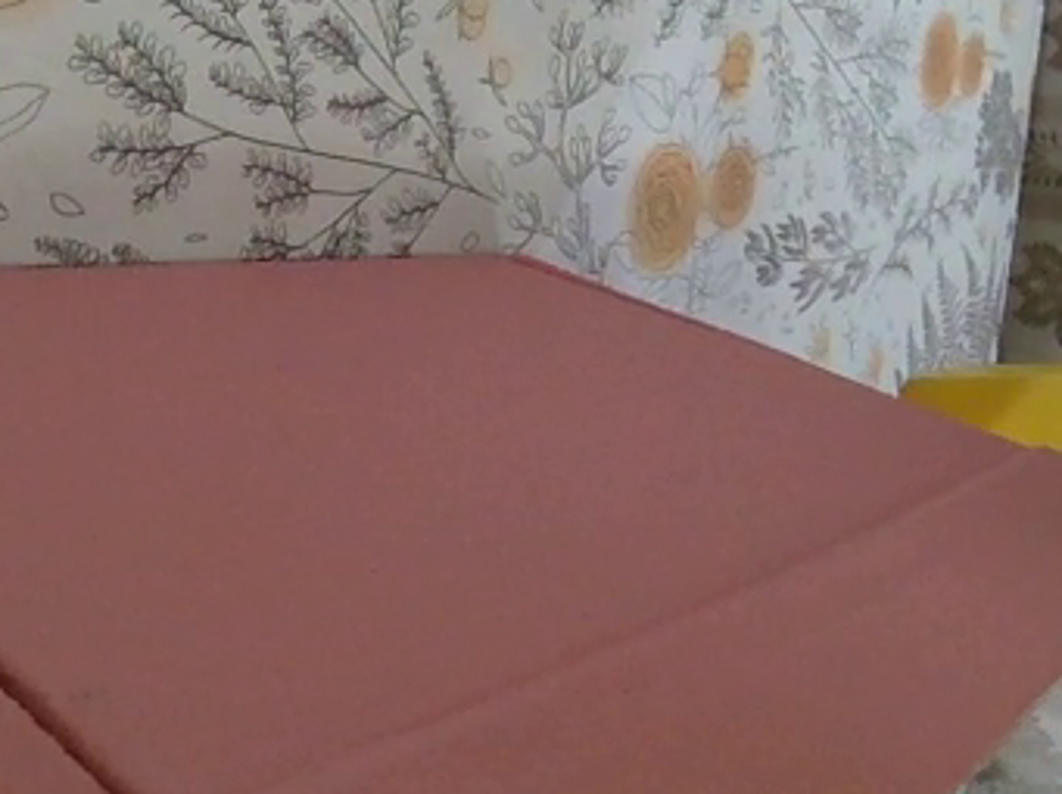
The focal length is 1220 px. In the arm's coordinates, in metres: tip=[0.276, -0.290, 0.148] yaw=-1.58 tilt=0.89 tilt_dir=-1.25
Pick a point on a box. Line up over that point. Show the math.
Box: pixel (359, 562)
Going straight down, the gripper lands at: (263, 607)
Offset right in the picture ≈ 0.018 m
Offset up in the picture ≈ -0.004 m
Picture right, in the arm's axes = (cos(yaw), sin(yaw)) = (cos(-1.58), sin(-1.58)) = (-0.009, -1.000)
Picture up, in the arm's axes = (-sin(yaw), cos(yaw)) = (1.000, -0.009)
Move = offset right × picture right + offset up × picture up = 0.018 × (-0.009, -1.000) + (-0.004) × (1.000, -0.009) = (-0.004, -0.018) m
Goal = tip + move = (0.276, -0.290) + (-0.004, -0.018) = (0.272, -0.308) m
Distance to move = √((-0.004)² + (-0.018)²) = 0.018 m
Lined up already (within 0.02 m)? 0.018 < 0.02, so yes
